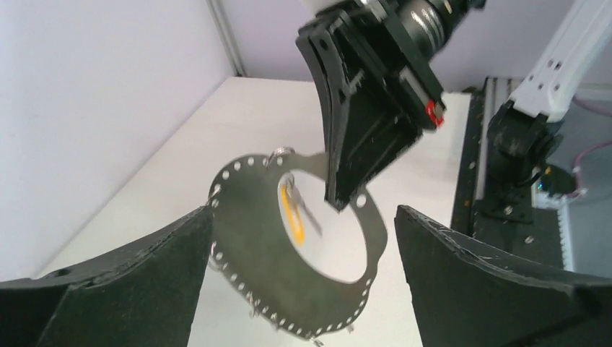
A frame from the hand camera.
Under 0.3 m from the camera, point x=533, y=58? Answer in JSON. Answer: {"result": false}
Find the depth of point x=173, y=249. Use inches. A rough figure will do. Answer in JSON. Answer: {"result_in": 4}
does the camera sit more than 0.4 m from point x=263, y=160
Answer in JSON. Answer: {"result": false}
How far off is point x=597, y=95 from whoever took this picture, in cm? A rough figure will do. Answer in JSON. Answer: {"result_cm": 65}
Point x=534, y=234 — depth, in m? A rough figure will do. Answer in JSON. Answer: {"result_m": 0.47}
